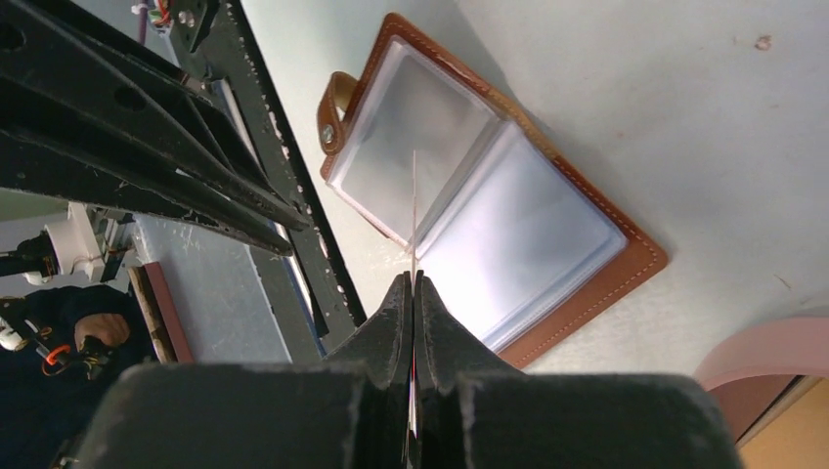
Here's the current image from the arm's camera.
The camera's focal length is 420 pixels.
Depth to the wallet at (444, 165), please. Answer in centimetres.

Close to 20.2 centimetres.

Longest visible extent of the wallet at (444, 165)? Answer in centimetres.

I'd put the wallet at (444, 165) at 15.6 centimetres.

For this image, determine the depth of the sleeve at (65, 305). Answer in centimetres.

Roughly 86.0 centimetres from the viewpoint.

